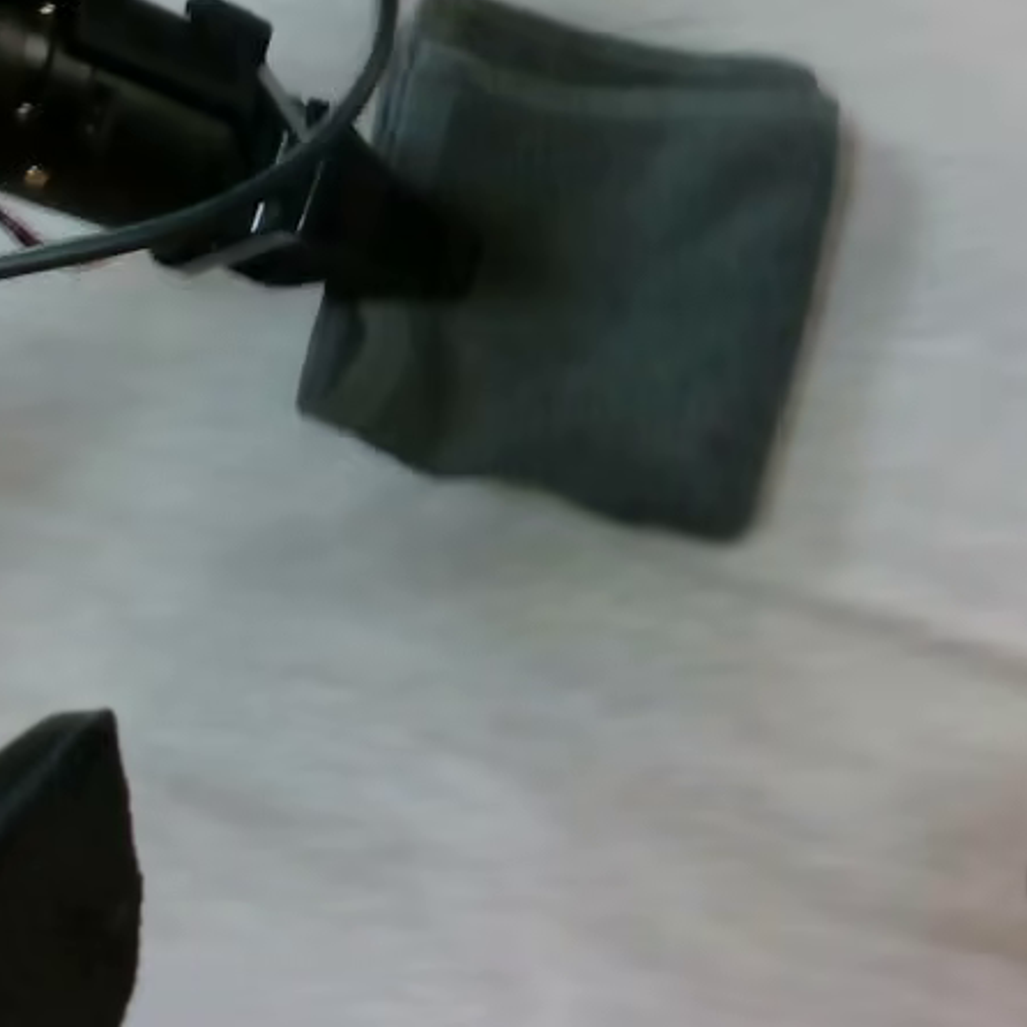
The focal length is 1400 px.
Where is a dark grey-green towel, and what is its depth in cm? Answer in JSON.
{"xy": [641, 187], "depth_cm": 46.6}
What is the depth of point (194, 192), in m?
0.369
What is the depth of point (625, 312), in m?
0.459
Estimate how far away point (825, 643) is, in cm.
40.0
